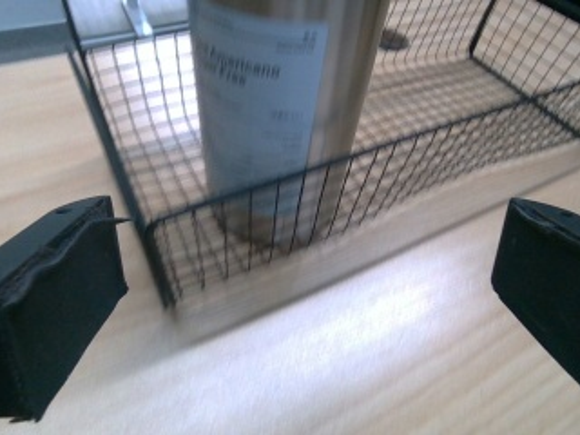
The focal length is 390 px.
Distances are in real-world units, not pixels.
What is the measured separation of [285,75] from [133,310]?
0.484ft

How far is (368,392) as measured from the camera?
0.20 meters

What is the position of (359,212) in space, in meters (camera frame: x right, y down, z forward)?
(0.047, -0.003, 0.267)

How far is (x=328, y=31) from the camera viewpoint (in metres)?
0.14

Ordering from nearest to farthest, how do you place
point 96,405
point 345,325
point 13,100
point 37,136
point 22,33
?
point 96,405, point 345,325, point 37,136, point 13,100, point 22,33

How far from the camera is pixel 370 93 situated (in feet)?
1.16

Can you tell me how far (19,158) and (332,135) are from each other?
0.23 m

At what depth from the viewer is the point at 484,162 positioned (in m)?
0.31

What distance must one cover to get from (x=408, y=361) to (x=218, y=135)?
153mm

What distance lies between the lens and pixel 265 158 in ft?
0.62

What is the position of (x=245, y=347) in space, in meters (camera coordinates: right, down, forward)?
(-0.023, 0.068, 0.206)

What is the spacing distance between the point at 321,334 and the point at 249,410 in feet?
0.18

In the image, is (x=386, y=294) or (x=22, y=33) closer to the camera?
(x=386, y=294)

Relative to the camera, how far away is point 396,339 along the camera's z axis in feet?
0.70

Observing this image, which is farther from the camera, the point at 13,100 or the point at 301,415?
the point at 13,100

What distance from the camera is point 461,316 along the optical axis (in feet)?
0.74

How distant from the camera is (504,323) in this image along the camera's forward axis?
226mm

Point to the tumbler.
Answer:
(280,109)
